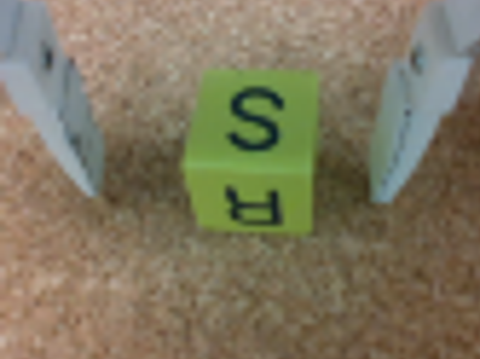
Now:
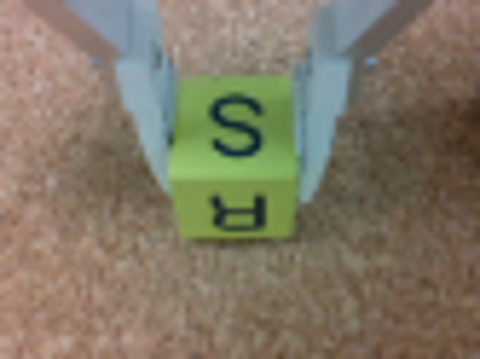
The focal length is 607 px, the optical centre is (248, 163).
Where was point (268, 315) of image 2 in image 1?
[254, 283]
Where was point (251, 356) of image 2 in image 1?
[230, 319]
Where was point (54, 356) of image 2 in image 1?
[43, 291]
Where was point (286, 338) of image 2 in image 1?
[267, 308]
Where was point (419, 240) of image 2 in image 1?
[421, 232]
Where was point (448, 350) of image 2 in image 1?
[430, 344]
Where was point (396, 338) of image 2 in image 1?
[378, 325]
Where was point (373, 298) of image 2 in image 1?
[362, 282]
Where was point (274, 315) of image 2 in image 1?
[260, 284]
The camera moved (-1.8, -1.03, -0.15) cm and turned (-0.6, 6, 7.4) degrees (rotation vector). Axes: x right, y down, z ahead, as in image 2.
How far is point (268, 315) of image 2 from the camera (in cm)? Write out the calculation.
Same point in image 1: (254, 283)
Lens distortion: small
Without the rotation = (254, 283) rotated by (0.6, -6, -7.4) degrees = (206, 279)
Parallax in x = 206 - 268 = -62 px
Pixels from centre = 206 - 248 = -42 px
Depth = (focal length · move right - pixels from centre · move ahead) / parallax = (607 · (-1.8) - (-42) · (-0.15)) / (-62) = (-1092.6 - 6.3) / (-62) = -1098.9 / (-62) = 17.7 cm
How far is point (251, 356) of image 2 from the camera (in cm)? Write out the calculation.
Same point in image 1: (230, 319)
Lens distortion: small
Without the rotation = (230, 319) rotated by (0.6, -6, -7.4) degrees = (186, 318)
Parallax in x = 186 - 251 = -65 px
Pixels from centre = 186 - 248 = -62 px
Depth = (focal length · move right - pixels from centre · move ahead) / parallax = (607 · (-1.8) - (-62) · (-0.15)) / (-65) = (-1092.6 - 9.3) / (-65) = -1101.9 / (-65) = 17.0 cm
